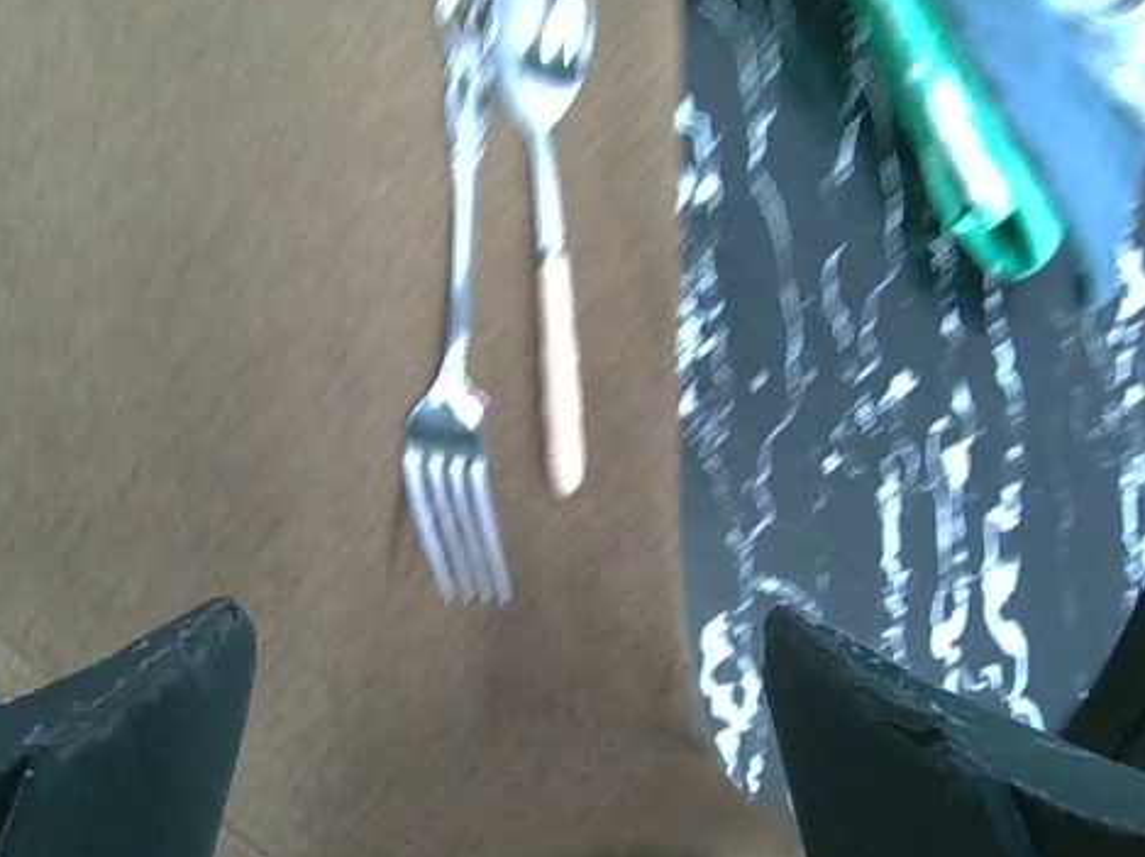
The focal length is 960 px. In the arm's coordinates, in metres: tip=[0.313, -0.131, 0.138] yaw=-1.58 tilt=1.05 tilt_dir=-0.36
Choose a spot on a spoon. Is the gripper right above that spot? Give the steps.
Spoon: at (548, 15)
Spot straight below the gripper: (269, 603)
Gap right in the picture ≈ 0.085 m
Gap up in the picture ≈ 0.195 m
Picture right, in the arm's axes = (cos(yaw), sin(yaw)) = (cos(-1.58), sin(-1.58)) = (-0.009, -1.000)
Picture up, in the arm's axes = (-sin(yaw), cos(yaw)) = (1.000, -0.009)
Move = gap right × picture right + gap up × picture up = 0.085 × (-0.009, -1.000) + 0.195 × (1.000, -0.009) = (0.194, -0.087) m
Goal = tip + move = (0.313, -0.131) + (0.194, -0.087) = (0.507, -0.218) m
Distance to move = √(0.194² + (-0.087)²) = 0.213 m
Lined up (within 0.02 m)? 0.213 ≥ 0.02, so no
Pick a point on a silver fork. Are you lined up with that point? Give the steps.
Silver fork: at (443, 450)
Spot straight below the gripper: (269, 603)
Gap right in the picture ≈ 0.052 m
Gap up in the picture ≈ 0.046 m
Picture right, in the arm's axes = (cos(yaw), sin(yaw)) = (cos(-1.58), sin(-1.58)) = (-0.009, -1.000)
Picture up, in the arm's axes = (-sin(yaw), cos(yaw)) = (1.000, -0.009)
Move = gap right × picture right + gap up × picture up = 0.052 × (-0.009, -1.000) + 0.046 × (1.000, -0.009) = (0.046, -0.052) m
Goal = tip + move = (0.313, -0.131) + (0.046, -0.052) = (0.359, -0.183) m
Distance to move = √(0.046² + (-0.052)²) = 0.069 m
Lined up (within 0.02 m)? 0.069 ≥ 0.02, so no
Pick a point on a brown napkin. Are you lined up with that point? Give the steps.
Brown napkin: at (96, 213)
Spot straight below the gripper: (269, 603)
Gap right in the picture ≈ -0.050 m
Gap up in the picture ≈ 0.101 m
Picture right, in the arm's axes = (cos(yaw), sin(yaw)) = (cos(-1.58), sin(-1.58)) = (-0.009, -1.000)
Picture up, in the arm's axes = (-sin(yaw), cos(yaw)) = (1.000, -0.009)
Move = gap right × picture right + gap up × picture up = -0.050 × (-0.009, -1.000) + 0.101 × (1.000, -0.009) = (0.101, 0.049) m
Goal = tip + move = (0.313, -0.131) + (0.101, 0.049) = (0.414, -0.082) m
Distance to move = √(0.101² + 0.049²) = 0.112 m
Lined up (within 0.02 m)? 0.112 ≥ 0.02, so no
